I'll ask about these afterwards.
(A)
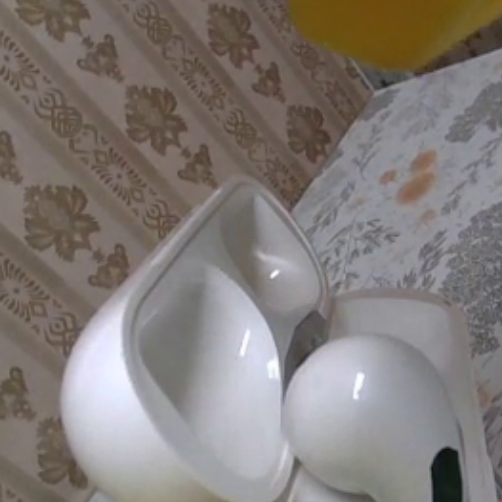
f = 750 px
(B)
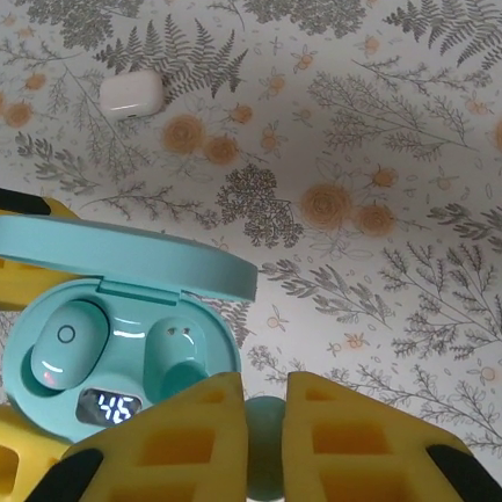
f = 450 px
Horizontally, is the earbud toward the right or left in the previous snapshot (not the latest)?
right
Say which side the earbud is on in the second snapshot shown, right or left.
left
